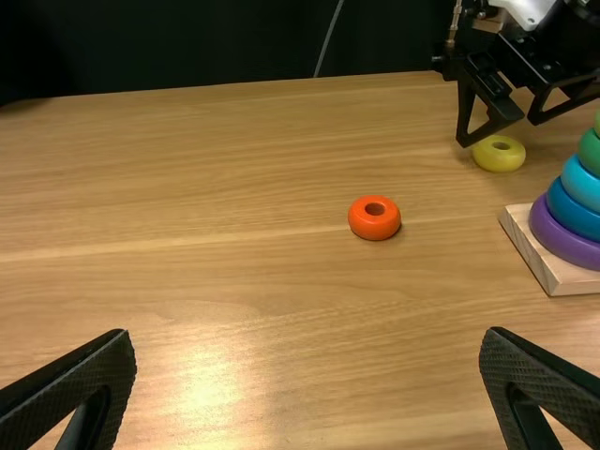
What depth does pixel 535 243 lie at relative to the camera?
26.7 centimetres

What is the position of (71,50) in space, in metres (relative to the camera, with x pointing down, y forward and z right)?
(-0.260, 0.544, -0.347)

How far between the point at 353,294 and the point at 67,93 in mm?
581

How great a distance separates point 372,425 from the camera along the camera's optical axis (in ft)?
0.644

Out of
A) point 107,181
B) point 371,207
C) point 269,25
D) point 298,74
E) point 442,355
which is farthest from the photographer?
point 298,74

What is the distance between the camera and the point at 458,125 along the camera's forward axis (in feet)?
1.140

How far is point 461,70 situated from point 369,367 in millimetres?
250

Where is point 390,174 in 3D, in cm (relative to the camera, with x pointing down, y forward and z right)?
(-4.9, 37.3, 8.9)

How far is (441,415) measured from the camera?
199mm

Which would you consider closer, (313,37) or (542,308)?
(542,308)

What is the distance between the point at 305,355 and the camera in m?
0.229

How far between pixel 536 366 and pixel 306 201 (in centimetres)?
28.6

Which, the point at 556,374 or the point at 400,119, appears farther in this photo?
the point at 400,119

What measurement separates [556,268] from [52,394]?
0.287 metres

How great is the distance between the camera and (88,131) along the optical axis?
0.471 meters

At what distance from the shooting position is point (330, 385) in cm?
21.4

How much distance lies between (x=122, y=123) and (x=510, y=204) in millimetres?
467

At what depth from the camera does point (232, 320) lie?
0.822 ft

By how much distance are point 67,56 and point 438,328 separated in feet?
2.067

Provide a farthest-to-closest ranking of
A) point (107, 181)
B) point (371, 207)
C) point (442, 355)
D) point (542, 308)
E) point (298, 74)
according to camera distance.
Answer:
1. point (298, 74)
2. point (107, 181)
3. point (371, 207)
4. point (542, 308)
5. point (442, 355)

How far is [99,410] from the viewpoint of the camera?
0.068 meters

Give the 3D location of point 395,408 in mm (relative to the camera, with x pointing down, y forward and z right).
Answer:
(103, 203, 51)

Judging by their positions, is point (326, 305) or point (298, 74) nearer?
point (326, 305)
